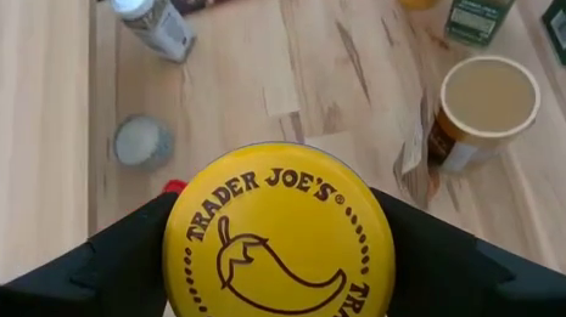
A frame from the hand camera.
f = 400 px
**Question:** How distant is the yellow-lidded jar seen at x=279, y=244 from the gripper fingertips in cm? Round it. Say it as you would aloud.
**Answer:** three centimetres

